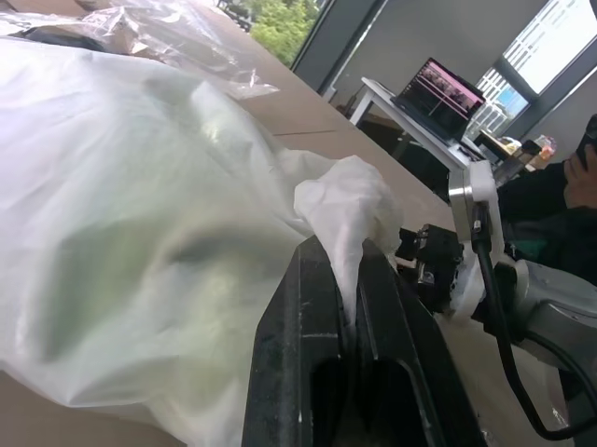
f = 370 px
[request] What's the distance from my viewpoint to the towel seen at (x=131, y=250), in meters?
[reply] 0.094 meters
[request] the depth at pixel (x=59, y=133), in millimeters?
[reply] 113 millimeters
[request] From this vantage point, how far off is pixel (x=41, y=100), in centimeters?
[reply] 12.3 centimeters
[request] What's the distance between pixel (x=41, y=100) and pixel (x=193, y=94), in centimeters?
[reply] 5.3 centimeters
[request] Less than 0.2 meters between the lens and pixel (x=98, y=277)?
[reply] Yes
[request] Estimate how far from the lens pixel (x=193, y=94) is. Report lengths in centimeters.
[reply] 15.2 centimeters
